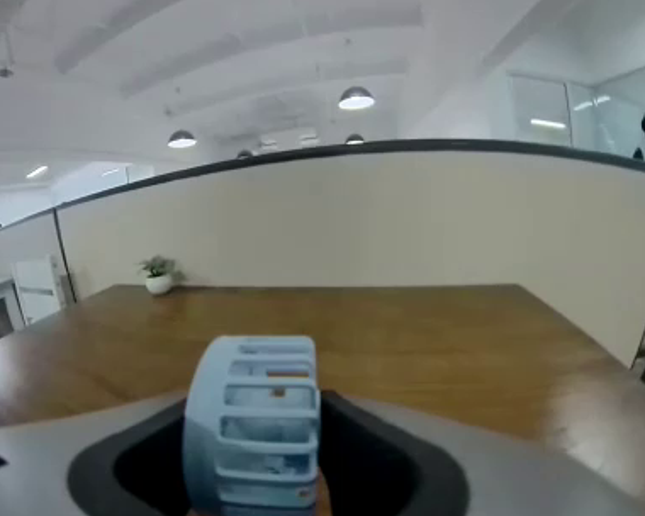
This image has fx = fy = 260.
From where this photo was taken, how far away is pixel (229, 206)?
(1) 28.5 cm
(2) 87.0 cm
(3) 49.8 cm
3
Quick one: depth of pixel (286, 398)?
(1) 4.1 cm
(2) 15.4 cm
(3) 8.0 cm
3
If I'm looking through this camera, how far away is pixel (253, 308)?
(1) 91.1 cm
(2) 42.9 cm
2
